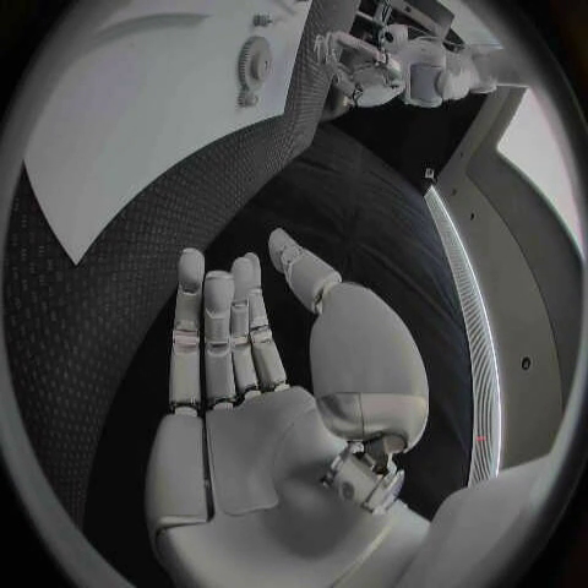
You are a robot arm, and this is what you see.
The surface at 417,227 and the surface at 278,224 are 142 cm apart.
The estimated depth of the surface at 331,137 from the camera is 155 cm.
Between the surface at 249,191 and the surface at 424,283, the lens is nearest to the surface at 249,191.
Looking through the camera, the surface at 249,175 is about 29 cm away.
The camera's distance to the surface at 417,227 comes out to 129 cm.
